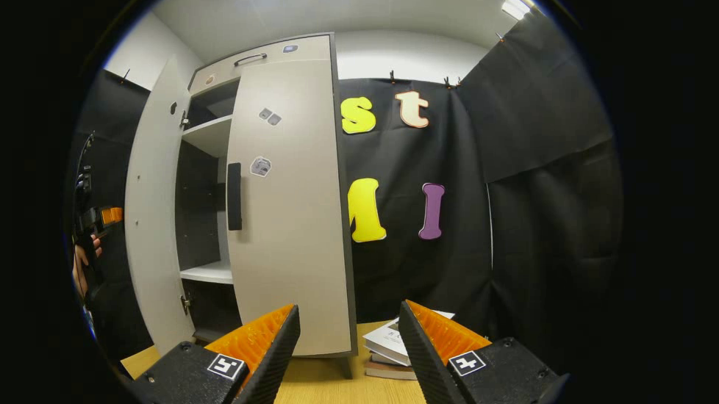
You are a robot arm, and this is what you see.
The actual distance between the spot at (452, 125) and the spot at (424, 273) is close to 87.9 cm.
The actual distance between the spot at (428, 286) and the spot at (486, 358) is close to 101.4 cm.
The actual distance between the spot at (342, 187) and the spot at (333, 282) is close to 19.4 cm.
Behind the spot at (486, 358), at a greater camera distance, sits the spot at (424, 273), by 90.2 cm.
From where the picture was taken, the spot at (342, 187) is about 40.6 cm away.
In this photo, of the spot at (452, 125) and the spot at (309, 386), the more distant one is the spot at (452, 125).
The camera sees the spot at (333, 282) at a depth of 36.8 cm.
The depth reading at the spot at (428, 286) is 95.6 cm.
